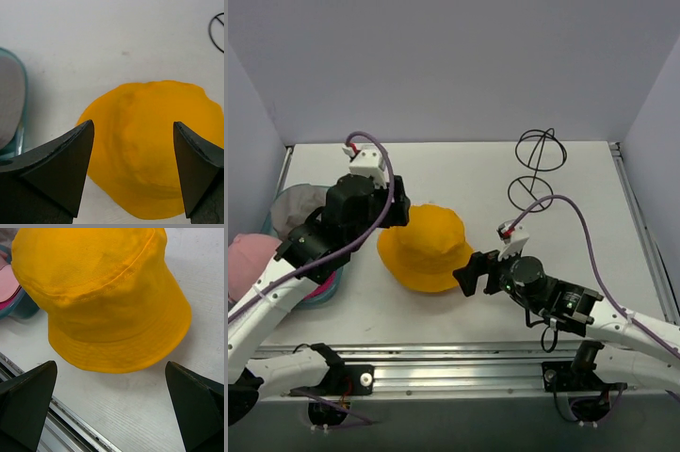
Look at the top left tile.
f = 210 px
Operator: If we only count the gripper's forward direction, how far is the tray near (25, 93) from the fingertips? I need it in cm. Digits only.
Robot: 14.5
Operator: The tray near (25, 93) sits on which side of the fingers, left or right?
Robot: left
